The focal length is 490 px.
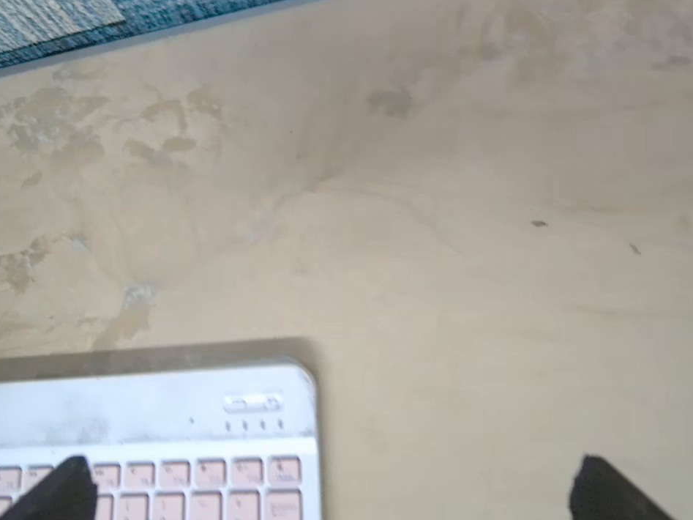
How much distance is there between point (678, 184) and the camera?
232mm

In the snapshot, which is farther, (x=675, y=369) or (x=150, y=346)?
(x=150, y=346)

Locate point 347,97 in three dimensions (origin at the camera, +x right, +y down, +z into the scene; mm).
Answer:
(0, -83, 261)

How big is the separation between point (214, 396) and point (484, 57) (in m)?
0.210

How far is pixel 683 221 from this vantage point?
0.229 m

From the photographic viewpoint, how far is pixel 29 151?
0.930ft

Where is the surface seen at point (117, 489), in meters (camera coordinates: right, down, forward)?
(-0.108, 0.099, 0.239)

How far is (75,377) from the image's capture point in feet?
0.834

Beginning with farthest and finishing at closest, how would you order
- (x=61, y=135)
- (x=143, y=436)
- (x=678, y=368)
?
(x=61, y=135), (x=143, y=436), (x=678, y=368)

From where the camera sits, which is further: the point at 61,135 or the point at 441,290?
the point at 61,135

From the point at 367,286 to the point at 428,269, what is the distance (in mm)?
30

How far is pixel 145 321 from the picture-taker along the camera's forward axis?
255mm

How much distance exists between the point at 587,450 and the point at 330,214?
150 millimetres

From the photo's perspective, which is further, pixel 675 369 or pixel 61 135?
pixel 61 135

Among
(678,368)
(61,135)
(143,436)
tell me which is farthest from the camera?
(61,135)

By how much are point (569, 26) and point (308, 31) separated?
0.459 feet

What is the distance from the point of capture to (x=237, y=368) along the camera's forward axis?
0.242 m

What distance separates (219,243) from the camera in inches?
10.12

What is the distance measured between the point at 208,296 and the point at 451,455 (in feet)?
0.443

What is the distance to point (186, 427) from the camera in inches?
9.44

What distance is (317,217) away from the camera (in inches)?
9.93

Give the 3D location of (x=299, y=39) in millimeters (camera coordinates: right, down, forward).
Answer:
(-27, -118, 271)

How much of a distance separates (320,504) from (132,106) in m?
0.222
